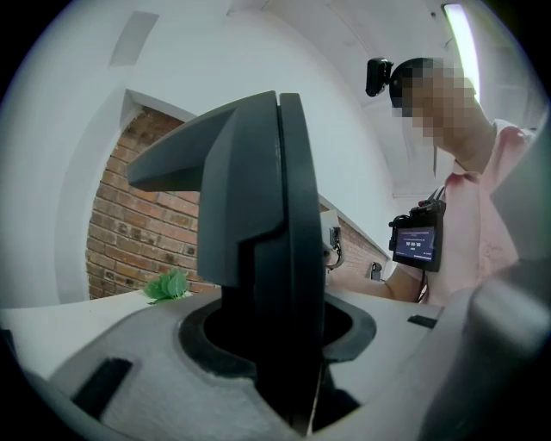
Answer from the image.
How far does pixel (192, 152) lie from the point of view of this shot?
Approximately 9.1 cm
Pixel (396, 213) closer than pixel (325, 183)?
No
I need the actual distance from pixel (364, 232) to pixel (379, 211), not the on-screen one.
Approximately 74.2 cm
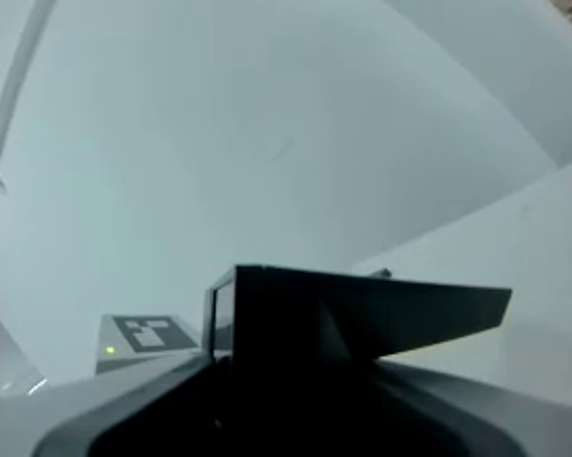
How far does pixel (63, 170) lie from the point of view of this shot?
Approximately 101.4 cm
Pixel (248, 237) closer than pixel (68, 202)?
Yes
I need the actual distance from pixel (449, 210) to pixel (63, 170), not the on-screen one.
Approximately 125.3 cm
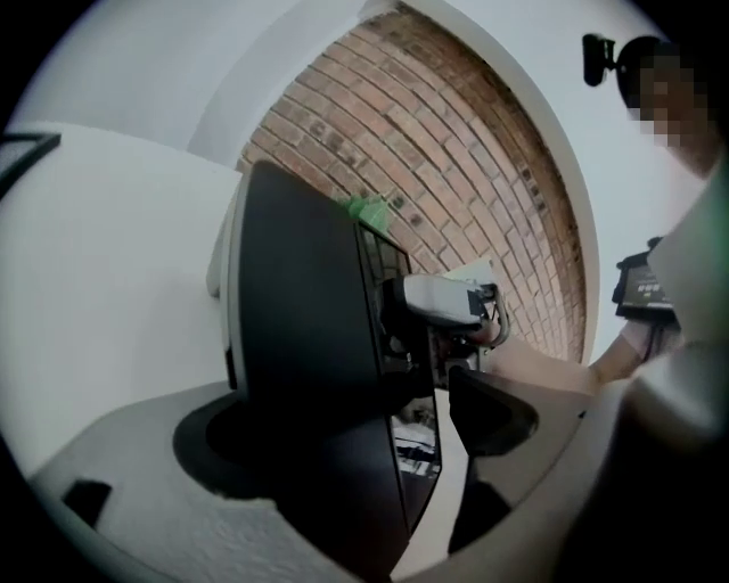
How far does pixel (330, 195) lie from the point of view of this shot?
Approximately 47.8 cm
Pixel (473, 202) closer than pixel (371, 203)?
No
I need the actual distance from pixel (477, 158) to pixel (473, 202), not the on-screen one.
Approximately 13.6 cm
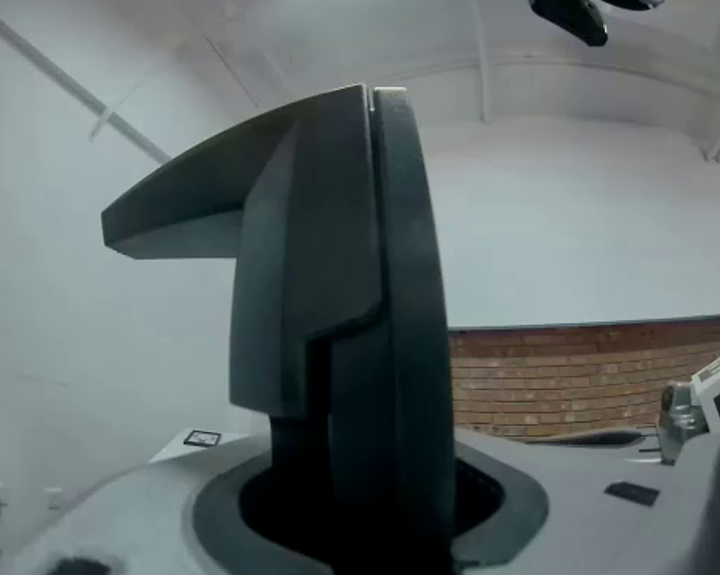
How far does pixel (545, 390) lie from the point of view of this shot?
Approximately 92.4 cm
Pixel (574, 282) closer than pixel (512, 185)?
Yes
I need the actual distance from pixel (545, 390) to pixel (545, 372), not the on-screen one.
Approximately 9.6 cm
